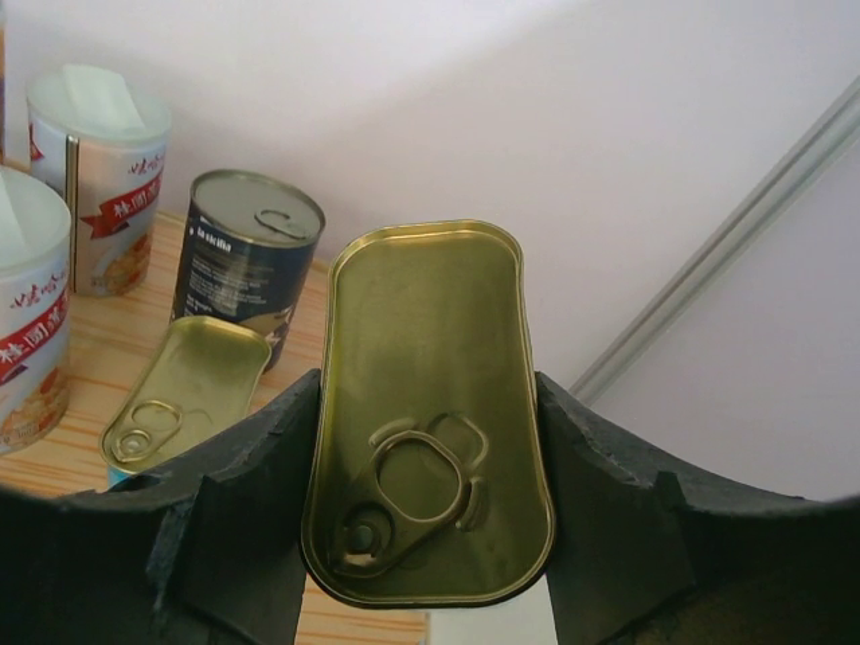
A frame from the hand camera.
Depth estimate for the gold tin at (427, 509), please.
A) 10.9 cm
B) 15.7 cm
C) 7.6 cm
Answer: A
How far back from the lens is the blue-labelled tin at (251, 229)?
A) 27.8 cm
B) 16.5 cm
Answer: A
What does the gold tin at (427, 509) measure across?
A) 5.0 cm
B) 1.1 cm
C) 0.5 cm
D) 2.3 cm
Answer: A
